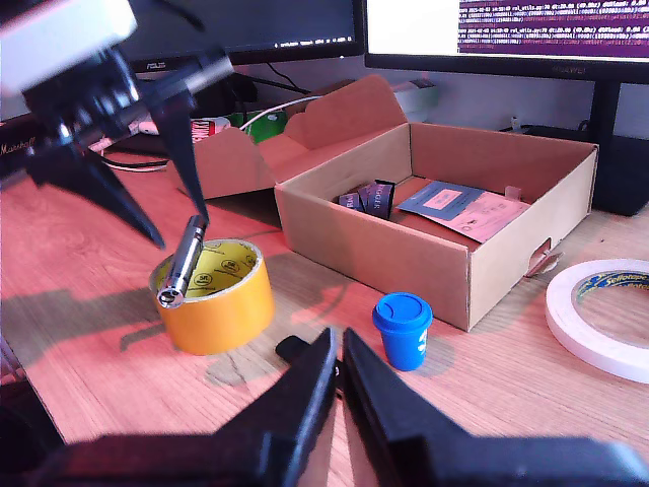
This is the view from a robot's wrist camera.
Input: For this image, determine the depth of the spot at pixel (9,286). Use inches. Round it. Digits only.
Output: 18
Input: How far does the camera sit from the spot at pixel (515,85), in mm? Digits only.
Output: 608
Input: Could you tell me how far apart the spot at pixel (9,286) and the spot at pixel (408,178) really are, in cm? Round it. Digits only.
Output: 44
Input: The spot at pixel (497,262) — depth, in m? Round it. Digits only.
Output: 0.31
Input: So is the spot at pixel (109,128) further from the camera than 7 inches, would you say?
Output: yes
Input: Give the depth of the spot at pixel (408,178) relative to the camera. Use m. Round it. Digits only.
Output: 0.55
